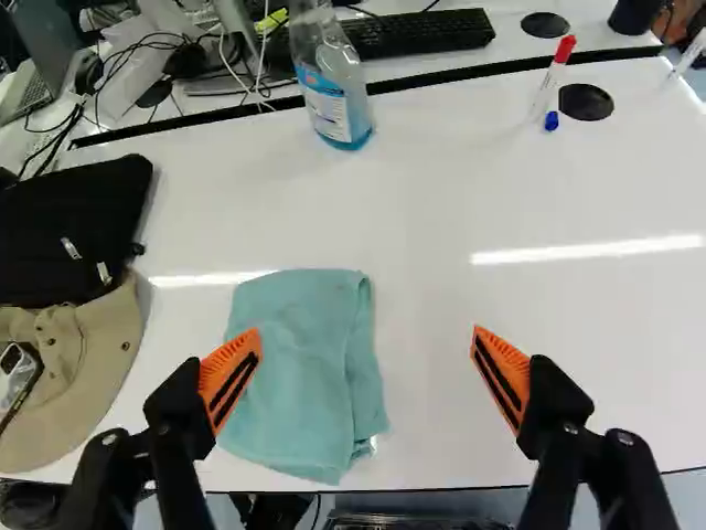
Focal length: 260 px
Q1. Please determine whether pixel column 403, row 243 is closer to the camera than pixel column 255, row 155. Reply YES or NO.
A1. YES

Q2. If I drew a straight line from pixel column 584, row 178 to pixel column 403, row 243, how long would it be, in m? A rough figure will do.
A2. ~0.27 m

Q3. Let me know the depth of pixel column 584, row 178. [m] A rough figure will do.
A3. ~0.37 m

